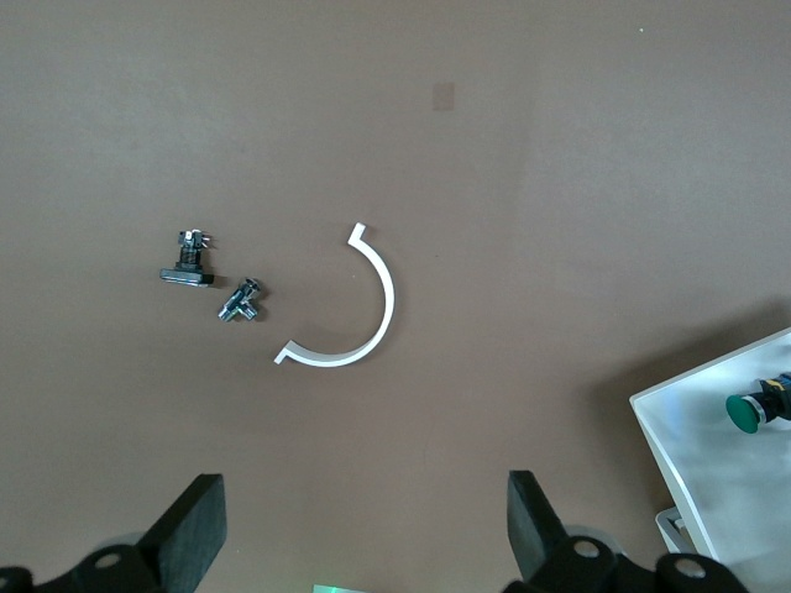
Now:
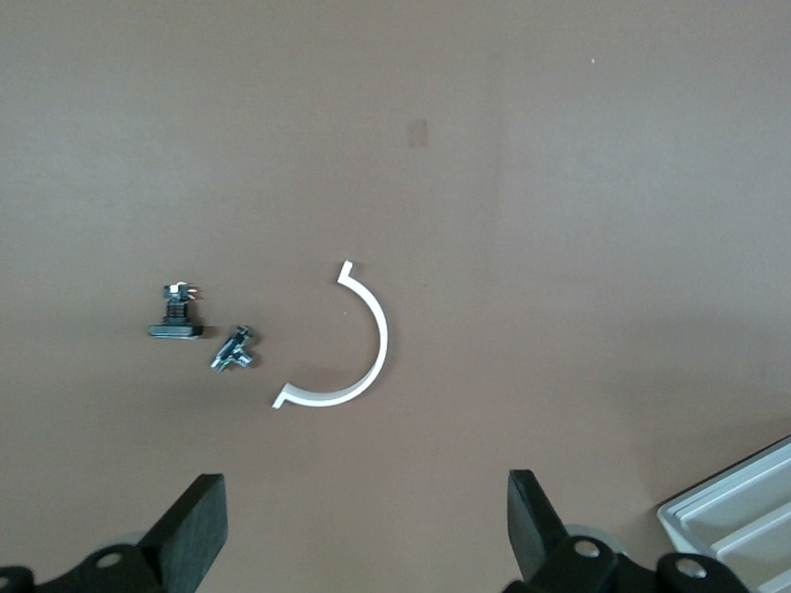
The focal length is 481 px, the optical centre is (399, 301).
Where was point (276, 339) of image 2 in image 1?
[283, 295]
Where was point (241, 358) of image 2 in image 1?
[247, 311]
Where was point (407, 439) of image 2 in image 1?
[404, 409]
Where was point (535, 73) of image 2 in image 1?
[576, 40]
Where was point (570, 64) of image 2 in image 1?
[615, 33]
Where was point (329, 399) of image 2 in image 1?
[330, 361]
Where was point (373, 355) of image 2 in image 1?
[378, 321]
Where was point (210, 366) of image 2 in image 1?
[217, 315]
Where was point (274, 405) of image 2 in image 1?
[276, 361]
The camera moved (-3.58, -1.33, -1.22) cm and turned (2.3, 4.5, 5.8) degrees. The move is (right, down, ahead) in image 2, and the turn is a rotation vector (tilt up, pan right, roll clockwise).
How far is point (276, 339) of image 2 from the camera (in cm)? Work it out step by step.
Same point in image 1: (283, 295)
Lens distortion: small
Corrected for the turn = (283, 295) rotated by (-2.3, -4.5, -5.8) degrees = (243, 328)
Disparity in x = 243 - 276 = -33 px
Pixels from centre = 243 - 399 = -156 px
Depth = (focal length · move right - pixels from centre · move ahead) / disparity = (481 · (-3.58) - (-156) · (-1.22)) / (-33) = (-1721.98 - 190.32) / (-33) = -1912.3 / (-33) = 57.9 cm
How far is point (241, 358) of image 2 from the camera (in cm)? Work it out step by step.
Same point in image 1: (247, 311)
Lens distortion: small
Corrected for the turn = (247, 311) rotated by (-2.3, -4.5, -5.8) degrees = (207, 349)
Disparity in x = 207 - 241 = -34 px
Pixels from centre = 207 - 399 = -192 px
Depth = (focal length · move right - pixels from centre · move ahead) / disparity = (481 · (-3.58) - (-192) · (-1.22)) / (-34) = (-1721.98 - 234.24) / (-34) = -1956.22 / (-34) = 57.5 cm
